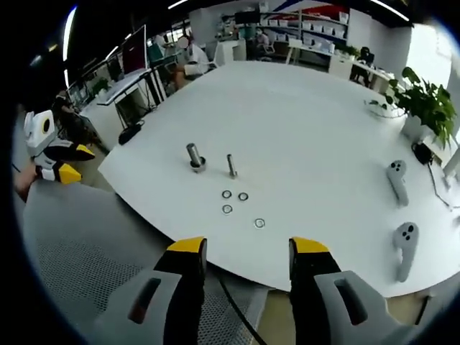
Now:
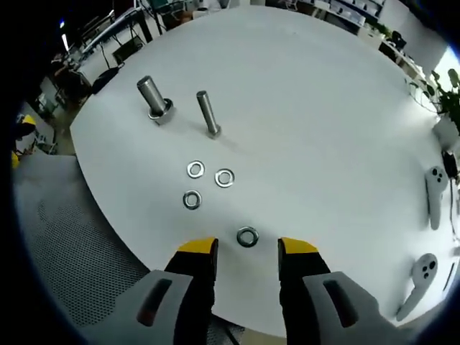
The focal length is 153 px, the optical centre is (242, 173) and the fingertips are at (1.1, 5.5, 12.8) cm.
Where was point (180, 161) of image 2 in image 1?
[216, 192]
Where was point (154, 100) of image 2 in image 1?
[195, 158]
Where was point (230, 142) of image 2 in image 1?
[245, 179]
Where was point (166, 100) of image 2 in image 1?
[201, 158]
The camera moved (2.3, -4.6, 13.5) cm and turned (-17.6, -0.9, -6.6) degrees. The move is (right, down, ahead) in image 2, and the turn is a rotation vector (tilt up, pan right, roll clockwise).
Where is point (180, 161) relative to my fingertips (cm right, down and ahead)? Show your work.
Match in image 1: (216, 192)
Lens distortion: too large to triangulate
Estimated depth ≈ 15.6 cm
Right of the camera ≈ -6.8 cm
Down from the camera ≈ -1.3 cm
Offset = (right, down, depth) − fingertips = (-6.8, -1.3, 15.6) − (1.1, 5.5, 12.8) = (-7.9, -6.8, 2.8) cm
Between the fingers? no
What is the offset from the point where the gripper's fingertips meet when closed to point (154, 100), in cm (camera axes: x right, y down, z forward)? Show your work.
Match in image 1: (195, 158)
Lens distortion: too large to triangulate
Estimated depth ≈ 14.0 cm
Right of the camera ≈ -10.2 cm
Down from the camera ≈ -8.5 cm
Offset = (right, down, depth) − fingertips = (-10.2, -8.5, 14.0) − (1.1, 5.5, 12.8) = (-11.3, -14.0, 1.2) cm
Between the fingers? no
